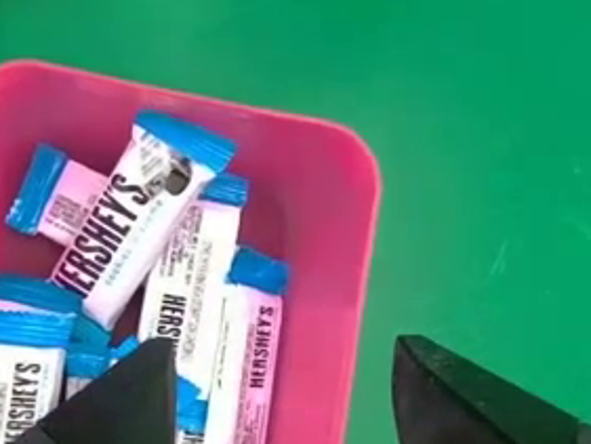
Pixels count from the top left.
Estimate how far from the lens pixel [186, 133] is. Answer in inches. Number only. 9
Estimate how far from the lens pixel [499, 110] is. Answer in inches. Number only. 12
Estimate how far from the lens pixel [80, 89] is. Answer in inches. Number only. 8
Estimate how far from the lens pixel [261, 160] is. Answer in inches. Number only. 10
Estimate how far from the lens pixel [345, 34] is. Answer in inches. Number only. 12
